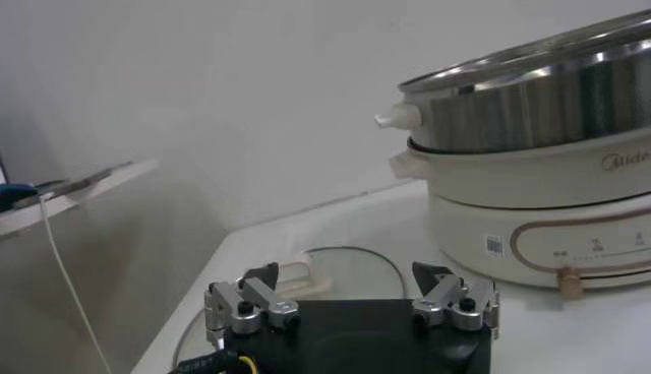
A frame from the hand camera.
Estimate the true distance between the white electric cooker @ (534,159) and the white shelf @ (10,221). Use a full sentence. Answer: Measured point to point, the white electric cooker @ (534,159) and the white shelf @ (10,221) are 52.1 cm apart.
